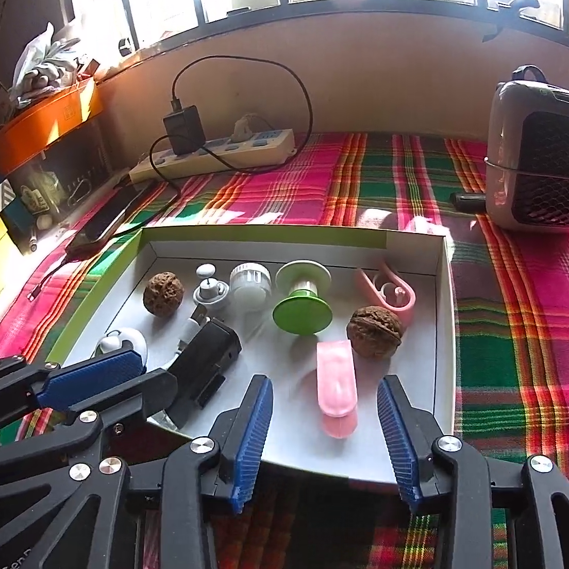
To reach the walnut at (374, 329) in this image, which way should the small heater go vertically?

Down

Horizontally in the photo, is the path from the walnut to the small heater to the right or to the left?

Right

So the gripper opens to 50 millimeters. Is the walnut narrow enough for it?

Yes

